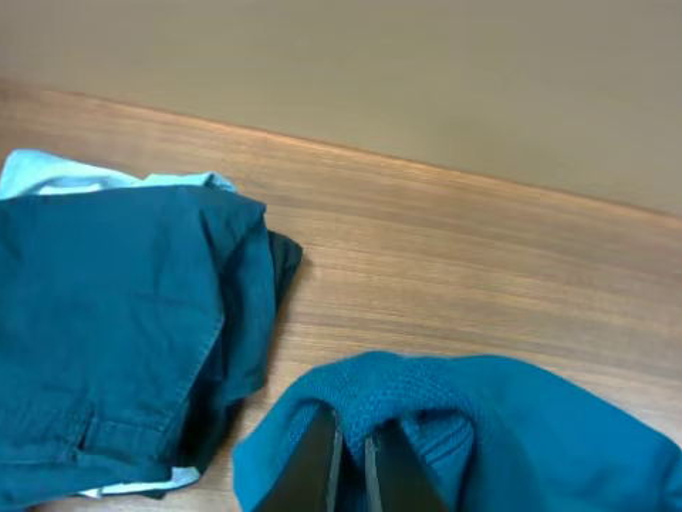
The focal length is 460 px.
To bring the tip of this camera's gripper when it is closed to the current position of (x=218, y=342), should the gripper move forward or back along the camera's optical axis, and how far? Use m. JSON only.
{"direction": "forward", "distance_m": 0.308}

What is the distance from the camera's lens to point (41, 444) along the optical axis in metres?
0.33

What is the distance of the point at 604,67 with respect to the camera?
42.9cm

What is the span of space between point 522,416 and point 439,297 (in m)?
0.15

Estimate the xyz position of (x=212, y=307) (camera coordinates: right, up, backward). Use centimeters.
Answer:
(-10.7, -4.3, -38.8)

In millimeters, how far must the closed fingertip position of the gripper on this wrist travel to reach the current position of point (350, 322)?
397

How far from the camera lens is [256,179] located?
1.825ft

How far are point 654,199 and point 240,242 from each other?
53.8 cm

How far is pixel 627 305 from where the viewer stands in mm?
540

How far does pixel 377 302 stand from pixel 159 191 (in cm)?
24.5

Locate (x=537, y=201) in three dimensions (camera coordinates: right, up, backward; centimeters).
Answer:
(25.7, 7.2, -59.3)

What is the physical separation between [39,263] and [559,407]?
0.51 meters

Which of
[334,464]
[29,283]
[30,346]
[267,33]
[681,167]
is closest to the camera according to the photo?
[334,464]

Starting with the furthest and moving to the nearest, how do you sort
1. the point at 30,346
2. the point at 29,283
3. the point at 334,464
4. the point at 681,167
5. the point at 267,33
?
1. the point at 681,167
2. the point at 267,33
3. the point at 29,283
4. the point at 30,346
5. the point at 334,464

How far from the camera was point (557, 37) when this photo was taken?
41.0cm

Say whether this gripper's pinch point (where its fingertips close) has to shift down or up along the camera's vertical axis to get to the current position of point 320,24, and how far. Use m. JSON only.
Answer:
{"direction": "up", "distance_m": 0.255}

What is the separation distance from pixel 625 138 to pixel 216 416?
0.52m

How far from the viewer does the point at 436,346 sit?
489 mm

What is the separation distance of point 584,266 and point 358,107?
1.105ft

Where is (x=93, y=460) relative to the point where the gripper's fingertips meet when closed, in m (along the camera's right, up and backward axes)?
(-0.176, -0.109, -0.231)

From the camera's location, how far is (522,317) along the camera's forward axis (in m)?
0.52

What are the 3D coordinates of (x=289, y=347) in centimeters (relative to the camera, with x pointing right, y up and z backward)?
(-5.2, -9.3, -47.1)

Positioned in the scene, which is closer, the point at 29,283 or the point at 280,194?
the point at 29,283

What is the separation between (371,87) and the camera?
19.66 inches

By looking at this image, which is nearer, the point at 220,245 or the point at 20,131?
the point at 220,245

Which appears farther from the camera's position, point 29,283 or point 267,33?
point 267,33

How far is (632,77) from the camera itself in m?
0.43
